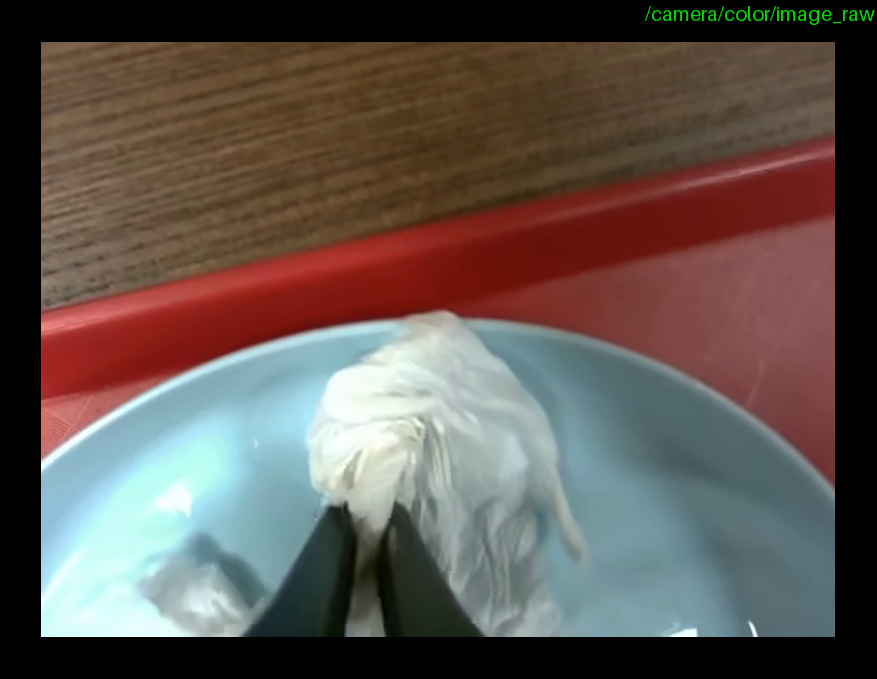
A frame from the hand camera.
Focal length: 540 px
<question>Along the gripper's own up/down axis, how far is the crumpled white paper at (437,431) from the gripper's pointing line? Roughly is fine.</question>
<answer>up 0.02 m</answer>
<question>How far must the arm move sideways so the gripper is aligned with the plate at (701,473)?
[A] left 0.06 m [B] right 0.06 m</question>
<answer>B</answer>
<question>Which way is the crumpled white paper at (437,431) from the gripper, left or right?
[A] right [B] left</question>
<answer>A</answer>
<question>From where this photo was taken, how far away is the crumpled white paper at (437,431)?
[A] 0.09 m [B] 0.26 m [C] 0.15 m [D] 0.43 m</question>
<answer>A</answer>
